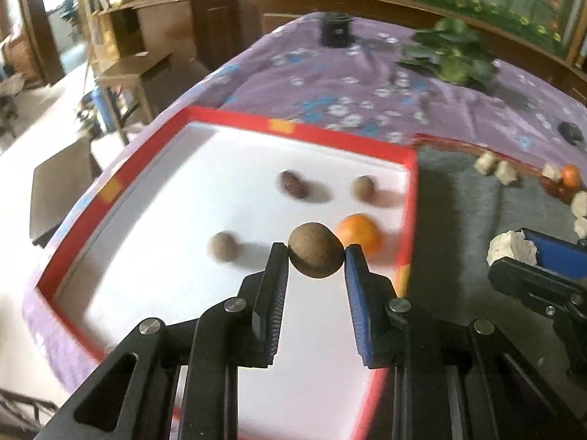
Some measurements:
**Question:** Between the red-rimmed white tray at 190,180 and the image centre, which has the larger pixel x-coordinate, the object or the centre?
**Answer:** the centre

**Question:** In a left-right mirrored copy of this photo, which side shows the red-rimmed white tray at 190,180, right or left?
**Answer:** right

